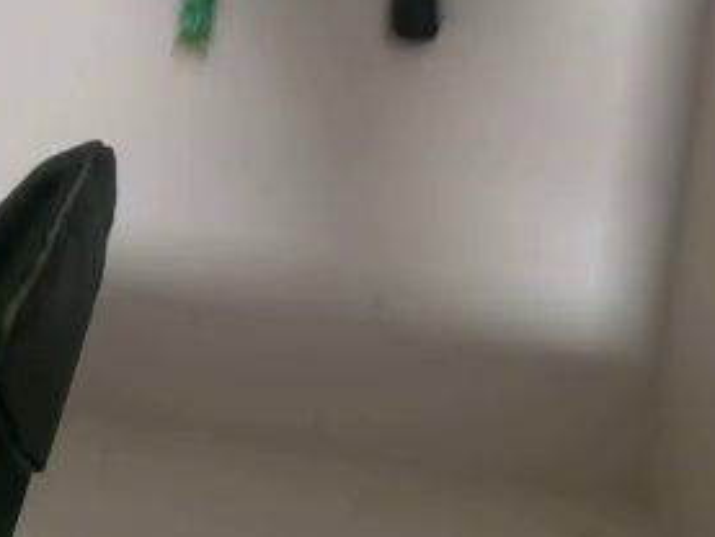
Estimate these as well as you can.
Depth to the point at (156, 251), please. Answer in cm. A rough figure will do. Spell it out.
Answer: thirty-six centimetres
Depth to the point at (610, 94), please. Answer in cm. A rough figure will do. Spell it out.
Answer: thirty-five centimetres
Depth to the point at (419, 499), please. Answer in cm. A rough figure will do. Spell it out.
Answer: thirty-four centimetres
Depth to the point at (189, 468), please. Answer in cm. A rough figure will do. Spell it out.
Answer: thirty-four centimetres
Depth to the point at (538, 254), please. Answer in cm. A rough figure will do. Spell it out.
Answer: thirty-six centimetres
